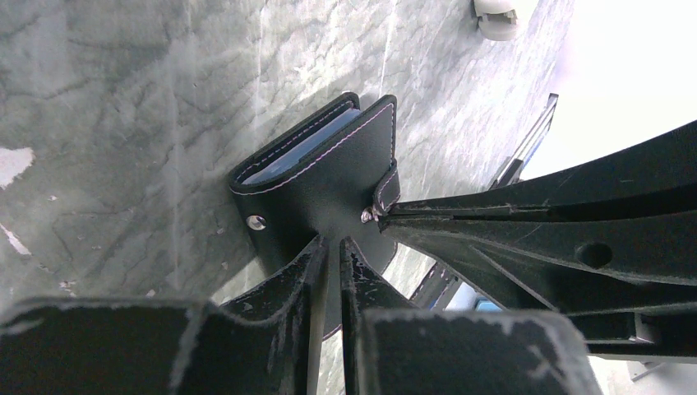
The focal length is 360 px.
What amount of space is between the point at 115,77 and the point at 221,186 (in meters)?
0.045

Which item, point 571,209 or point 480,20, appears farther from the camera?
point 480,20

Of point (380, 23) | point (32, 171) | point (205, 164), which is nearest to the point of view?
point (32, 171)

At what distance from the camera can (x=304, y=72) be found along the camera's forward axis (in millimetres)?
130

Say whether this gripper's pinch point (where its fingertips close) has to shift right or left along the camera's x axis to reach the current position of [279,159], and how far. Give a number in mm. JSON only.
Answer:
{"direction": "left", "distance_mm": 18}

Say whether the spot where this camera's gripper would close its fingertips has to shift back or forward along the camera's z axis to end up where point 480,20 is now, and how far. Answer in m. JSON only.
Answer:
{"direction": "forward", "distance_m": 0.083}

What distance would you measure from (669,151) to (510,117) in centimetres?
31.2

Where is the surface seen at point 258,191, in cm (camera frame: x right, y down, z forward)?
(-2.8, -0.3, 11.3)

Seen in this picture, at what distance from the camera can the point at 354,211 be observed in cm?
15.9

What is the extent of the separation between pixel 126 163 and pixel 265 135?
4.7cm

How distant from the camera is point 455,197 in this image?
14.7 centimetres

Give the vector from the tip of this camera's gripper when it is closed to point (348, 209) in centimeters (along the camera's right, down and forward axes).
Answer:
(0.6, -1.3, 0.5)

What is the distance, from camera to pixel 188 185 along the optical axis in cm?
10.9

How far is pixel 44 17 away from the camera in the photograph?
0.231ft

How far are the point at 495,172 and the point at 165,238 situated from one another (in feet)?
1.331

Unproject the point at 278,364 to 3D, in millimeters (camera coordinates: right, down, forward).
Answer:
(-10, 25, 53)

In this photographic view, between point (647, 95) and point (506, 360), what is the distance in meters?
0.685

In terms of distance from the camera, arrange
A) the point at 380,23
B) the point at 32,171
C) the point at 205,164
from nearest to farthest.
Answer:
1. the point at 32,171
2. the point at 205,164
3. the point at 380,23

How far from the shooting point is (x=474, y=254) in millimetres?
150

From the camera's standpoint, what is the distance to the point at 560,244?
0.118 m

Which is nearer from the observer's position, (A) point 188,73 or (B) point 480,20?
(A) point 188,73

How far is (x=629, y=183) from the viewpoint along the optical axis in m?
0.112

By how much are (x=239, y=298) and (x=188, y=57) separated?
0.065 meters

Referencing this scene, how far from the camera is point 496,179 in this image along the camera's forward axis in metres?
0.453

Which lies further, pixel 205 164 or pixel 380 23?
pixel 380 23

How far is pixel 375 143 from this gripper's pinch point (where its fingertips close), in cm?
4.5

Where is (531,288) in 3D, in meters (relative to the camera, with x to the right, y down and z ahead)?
(0.074, 0.036, 0.142)
